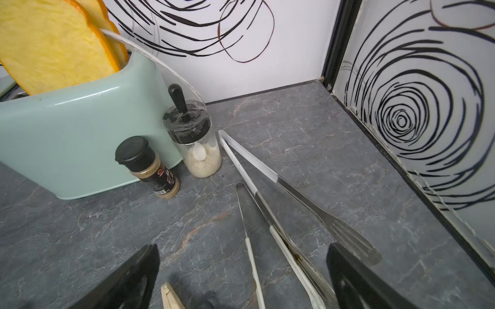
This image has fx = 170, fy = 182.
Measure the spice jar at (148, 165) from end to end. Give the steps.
Real size ~ 10.6 cm
Opposite edges: (121, 142), (178, 189)
Size in the image = sqrt((178 - 121)**2 + (189 - 142)**2) = 74 px
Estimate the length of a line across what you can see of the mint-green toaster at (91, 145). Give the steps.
Real size ~ 15.2 cm
Opposite edges: (69, 87), (108, 189)
Size in the image = sqrt((108 - 69)**2 + (189 - 87)**2) = 109 px
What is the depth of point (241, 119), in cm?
38.9
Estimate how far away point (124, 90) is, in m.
0.206
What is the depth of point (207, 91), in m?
0.448
